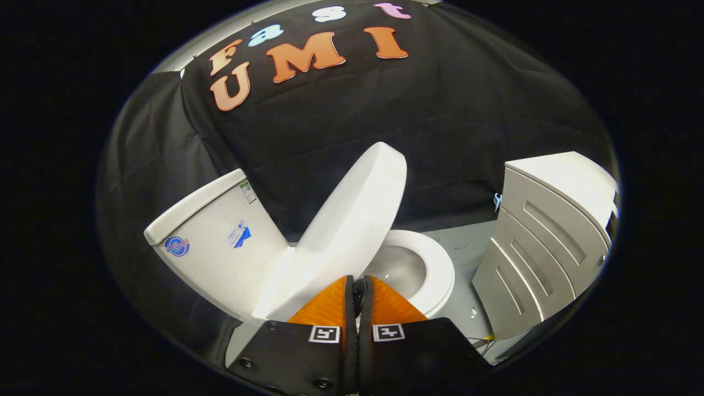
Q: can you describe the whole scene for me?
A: a white toilet with blue stickers on its tank stands on a grey floor, with its lid partway up and the bowl showing. a white cabinet with drawer-like panels is to the right, and a black cloth behind them has colorful letters spelling "fast umi". the gripper's black and orange fingers, with small black and white markers, stick up from the bottom of the view.
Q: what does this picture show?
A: a fisheye view from a gripper facing a white toilet with its lid partly raised, next to a white drawer-like cabinet and in front of a black cloth backdrop.
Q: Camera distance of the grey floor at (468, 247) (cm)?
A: 92.8 centimetres.
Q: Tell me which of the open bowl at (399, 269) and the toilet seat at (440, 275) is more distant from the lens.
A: The open bowl.
